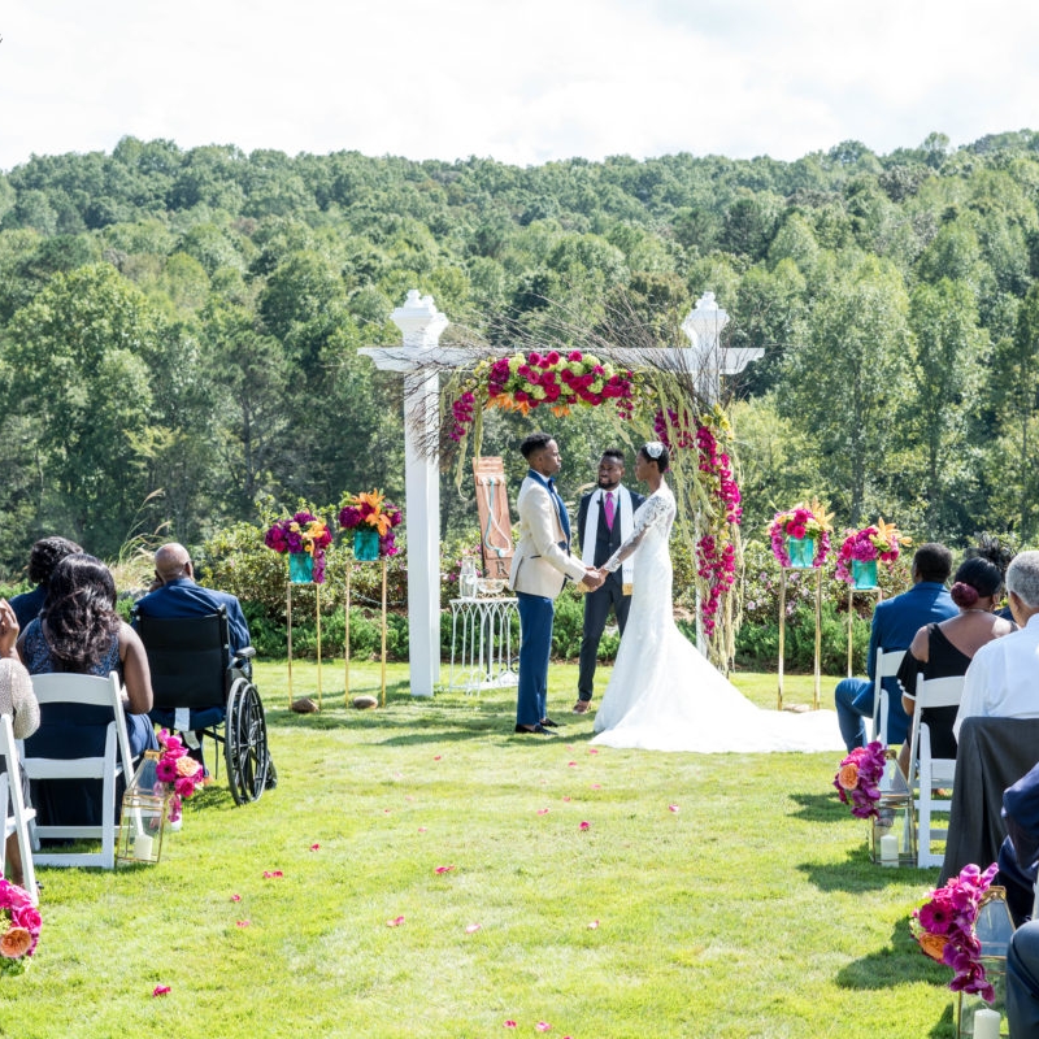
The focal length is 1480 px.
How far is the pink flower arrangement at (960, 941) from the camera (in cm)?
393.2
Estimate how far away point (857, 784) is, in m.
6.227
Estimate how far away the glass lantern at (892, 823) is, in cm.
635.5
